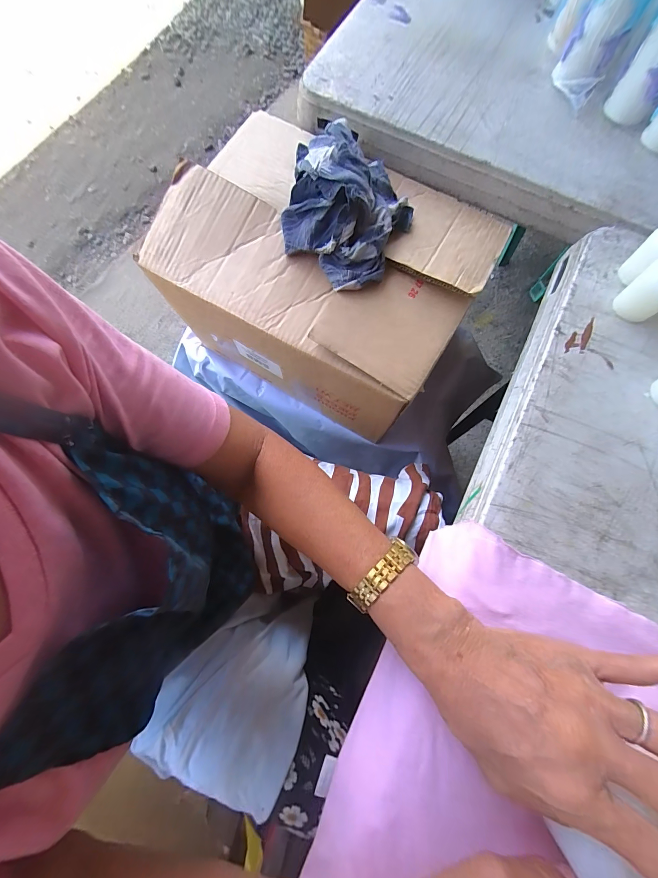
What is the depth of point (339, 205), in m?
0.337
